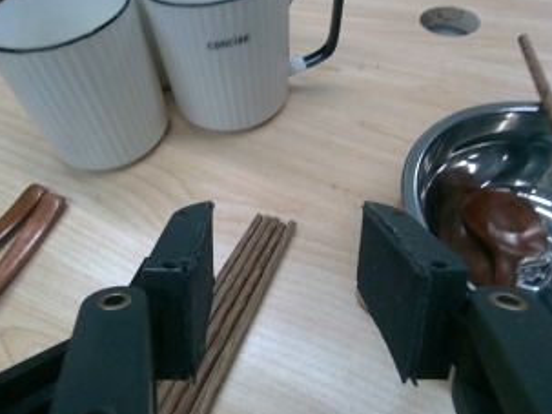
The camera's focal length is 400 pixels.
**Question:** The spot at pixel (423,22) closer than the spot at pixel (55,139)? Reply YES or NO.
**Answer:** NO

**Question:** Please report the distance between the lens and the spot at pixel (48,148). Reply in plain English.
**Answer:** Seen from the camera, the spot at pixel (48,148) lies at a depth of 28.3 centimetres.

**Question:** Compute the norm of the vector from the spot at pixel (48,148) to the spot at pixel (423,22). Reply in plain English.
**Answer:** As the crow flies, the spot at pixel (48,148) to the spot at pixel (423,22) is 33.1 centimetres.

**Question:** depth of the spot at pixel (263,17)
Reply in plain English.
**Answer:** Seen from the camera, the spot at pixel (263,17) lies at a depth of 22.1 centimetres.

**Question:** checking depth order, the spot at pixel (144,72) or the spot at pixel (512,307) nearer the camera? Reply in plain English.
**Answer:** Looking at the spot at pixel (144,72) and the spot at pixel (512,307), the camera sits closer to the spot at pixel (512,307).

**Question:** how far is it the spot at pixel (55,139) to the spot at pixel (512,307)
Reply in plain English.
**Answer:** The spot at pixel (55,139) and the spot at pixel (512,307) sit about 25.3 centimetres from each other.

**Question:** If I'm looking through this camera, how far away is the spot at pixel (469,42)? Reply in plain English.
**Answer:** The photo places the spot at pixel (469,42) at a depth of 33.5 centimetres.

